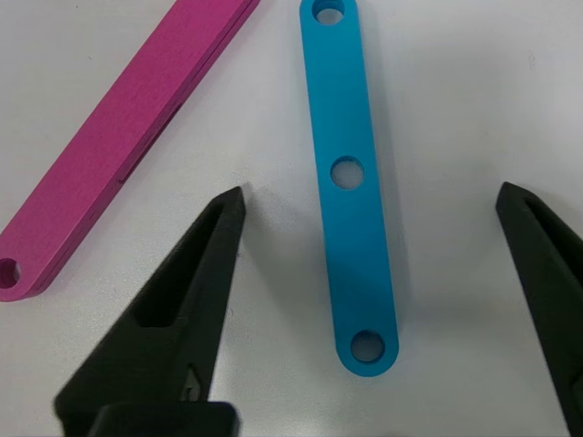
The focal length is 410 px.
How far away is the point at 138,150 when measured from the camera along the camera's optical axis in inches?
5.10

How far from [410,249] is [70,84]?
0.120m

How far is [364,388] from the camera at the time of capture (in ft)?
0.391

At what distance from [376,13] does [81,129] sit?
0.096m

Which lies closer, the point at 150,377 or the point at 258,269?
the point at 150,377

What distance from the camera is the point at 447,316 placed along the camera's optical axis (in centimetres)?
11.7

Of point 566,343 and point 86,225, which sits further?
point 86,225

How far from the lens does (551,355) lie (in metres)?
0.086

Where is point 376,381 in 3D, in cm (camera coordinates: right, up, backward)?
(2.5, -4.8, -11.9)

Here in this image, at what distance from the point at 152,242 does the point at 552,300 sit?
0.112 m

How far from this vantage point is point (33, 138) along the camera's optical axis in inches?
5.57

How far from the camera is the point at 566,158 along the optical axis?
11.5 cm

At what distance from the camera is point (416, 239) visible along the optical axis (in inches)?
4.73

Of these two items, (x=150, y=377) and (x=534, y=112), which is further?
(x=534, y=112)

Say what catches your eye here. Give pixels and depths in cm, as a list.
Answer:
- loose blue strip [345, 179]: 12.2 cm

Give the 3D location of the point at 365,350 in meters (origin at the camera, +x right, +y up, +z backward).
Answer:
(0.022, -0.039, -0.119)

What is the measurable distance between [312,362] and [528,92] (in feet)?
0.345

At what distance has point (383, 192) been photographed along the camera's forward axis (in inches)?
4.83
